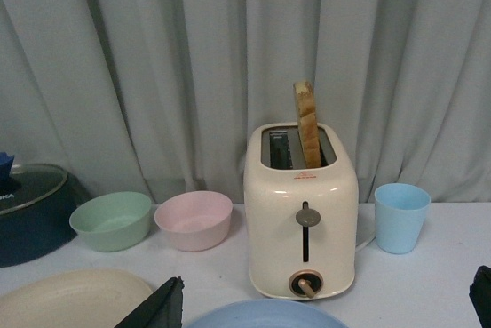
In normalised coordinates running from -1 at the left edge to +1 at the right edge, is the blue cup near (x=393, y=212)'s horizontal coordinate positive or negative?
=> Positive.
Does dragging the cream-beige plate near (x=56, y=316) rightward take it away from the middle of the image?
=> No.
